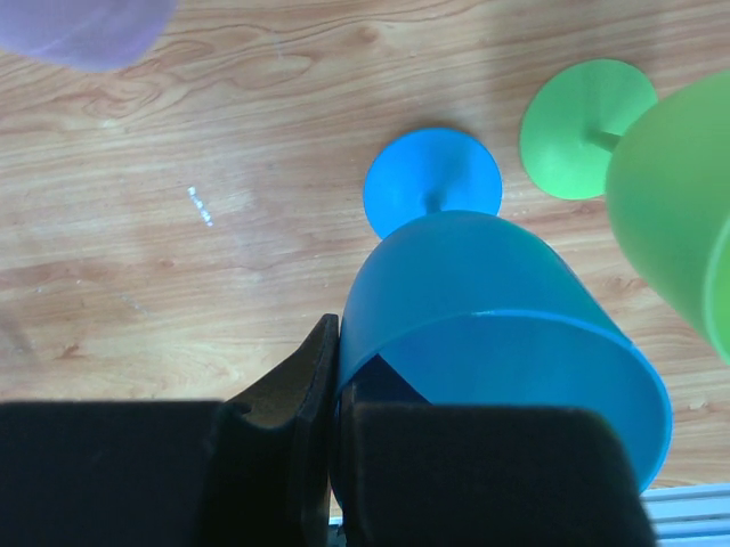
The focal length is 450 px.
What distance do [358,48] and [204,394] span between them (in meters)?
0.26

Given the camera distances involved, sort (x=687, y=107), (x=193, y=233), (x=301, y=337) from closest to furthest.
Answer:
1. (x=687, y=107)
2. (x=193, y=233)
3. (x=301, y=337)

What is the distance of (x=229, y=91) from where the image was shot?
0.787 feet

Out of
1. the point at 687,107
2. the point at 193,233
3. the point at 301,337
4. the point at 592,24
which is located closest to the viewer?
the point at 687,107

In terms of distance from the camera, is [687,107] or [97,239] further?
[97,239]

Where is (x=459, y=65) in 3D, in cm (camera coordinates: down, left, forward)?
(-10.8, -5.1, 23.2)

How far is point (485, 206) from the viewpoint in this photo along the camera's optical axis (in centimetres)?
24.1

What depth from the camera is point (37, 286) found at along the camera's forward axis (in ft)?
0.97

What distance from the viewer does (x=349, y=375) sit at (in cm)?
9.3

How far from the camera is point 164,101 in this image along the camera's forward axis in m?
0.24

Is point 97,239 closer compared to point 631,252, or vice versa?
point 631,252

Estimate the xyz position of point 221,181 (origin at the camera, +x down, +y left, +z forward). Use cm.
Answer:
(-5.2, 8.3, 26.2)

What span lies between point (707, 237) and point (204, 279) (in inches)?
10.37

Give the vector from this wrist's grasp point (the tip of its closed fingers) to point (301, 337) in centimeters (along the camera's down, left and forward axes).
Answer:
(2.7, 3.5, 16.0)

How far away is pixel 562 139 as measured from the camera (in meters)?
0.24

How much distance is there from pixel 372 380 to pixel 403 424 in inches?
2.31

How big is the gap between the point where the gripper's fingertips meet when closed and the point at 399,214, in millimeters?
110

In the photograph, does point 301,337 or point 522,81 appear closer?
point 522,81

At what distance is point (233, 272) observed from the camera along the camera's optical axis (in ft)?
0.94

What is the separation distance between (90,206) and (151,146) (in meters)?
0.06

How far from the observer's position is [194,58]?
9.18 inches

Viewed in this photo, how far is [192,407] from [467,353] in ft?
0.43

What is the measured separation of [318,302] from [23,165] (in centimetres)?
19.4

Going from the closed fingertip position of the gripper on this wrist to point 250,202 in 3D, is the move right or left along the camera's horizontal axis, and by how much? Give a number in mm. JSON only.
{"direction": "left", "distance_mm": 61}

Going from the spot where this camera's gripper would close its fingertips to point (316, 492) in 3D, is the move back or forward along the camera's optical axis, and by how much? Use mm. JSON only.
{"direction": "back", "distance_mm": 70}

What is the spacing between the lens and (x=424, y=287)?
100 millimetres

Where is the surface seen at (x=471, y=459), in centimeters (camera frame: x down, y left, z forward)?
(1.3, -0.8, 3.1)
